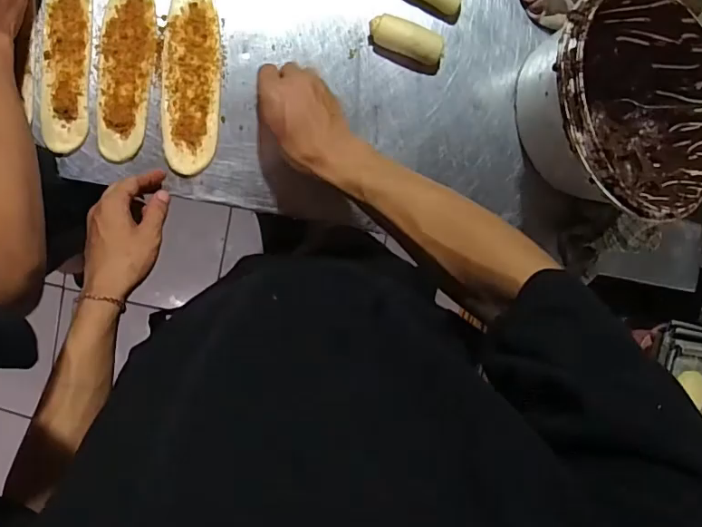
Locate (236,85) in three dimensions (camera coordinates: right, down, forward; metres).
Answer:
(-0.117, -0.188, 0.564)

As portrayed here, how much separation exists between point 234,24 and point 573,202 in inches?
17.29

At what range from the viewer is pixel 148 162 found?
54.7 cm

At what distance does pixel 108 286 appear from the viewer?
439mm

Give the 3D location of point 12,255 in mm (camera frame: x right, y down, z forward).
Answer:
(-198, -2, 286)

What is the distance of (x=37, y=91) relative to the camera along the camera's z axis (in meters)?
0.517

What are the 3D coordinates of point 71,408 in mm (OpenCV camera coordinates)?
(-215, 121, 394)

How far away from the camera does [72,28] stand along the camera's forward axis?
1.686 ft

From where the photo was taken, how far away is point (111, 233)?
17.72 inches

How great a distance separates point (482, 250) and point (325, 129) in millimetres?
180

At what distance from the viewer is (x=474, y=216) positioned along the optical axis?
0.431m

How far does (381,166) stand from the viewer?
468mm

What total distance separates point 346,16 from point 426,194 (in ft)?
0.838

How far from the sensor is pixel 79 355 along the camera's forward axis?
40.9 centimetres

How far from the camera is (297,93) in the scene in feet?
1.609

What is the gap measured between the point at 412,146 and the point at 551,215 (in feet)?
0.620
